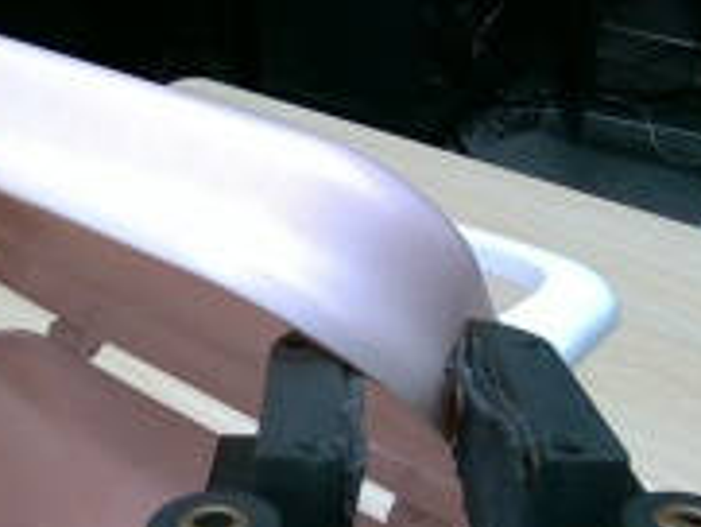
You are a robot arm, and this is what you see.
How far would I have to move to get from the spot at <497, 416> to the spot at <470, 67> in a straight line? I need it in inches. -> Straight line: 78.6 inches.
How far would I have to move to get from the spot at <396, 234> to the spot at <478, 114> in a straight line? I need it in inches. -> Straight line: 77.9 inches.
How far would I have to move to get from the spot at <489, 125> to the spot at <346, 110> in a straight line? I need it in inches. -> Straight line: 15.7 inches.
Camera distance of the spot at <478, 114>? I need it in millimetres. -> Its depth is about 2023 millimetres.
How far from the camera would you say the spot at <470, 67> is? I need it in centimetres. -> Roughly 200.8 centimetres from the viewpoint.
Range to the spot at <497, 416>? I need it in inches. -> Roughly 3.3 inches from the viewpoint.
